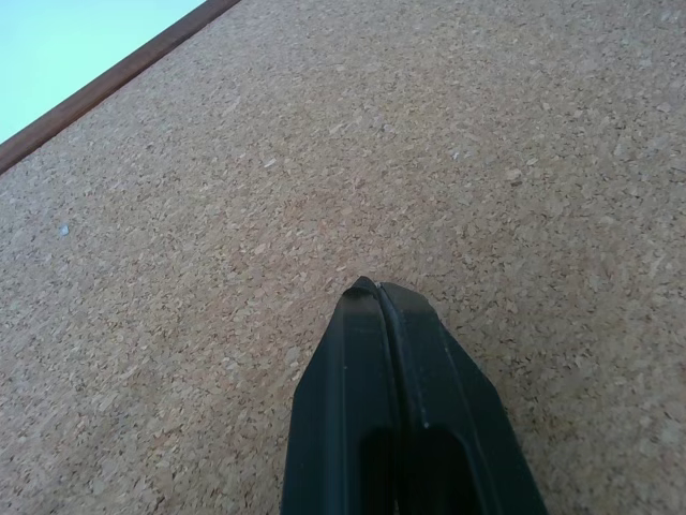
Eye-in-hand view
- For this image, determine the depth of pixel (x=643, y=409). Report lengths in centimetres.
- 8.1 cm
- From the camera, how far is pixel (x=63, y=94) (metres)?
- 0.225 m
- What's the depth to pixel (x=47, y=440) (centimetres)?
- 10.5 cm
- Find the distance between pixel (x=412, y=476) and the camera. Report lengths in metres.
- 0.062 m
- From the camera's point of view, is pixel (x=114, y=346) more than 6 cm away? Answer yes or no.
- yes
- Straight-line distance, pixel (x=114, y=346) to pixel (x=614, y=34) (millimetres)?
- 185 mm
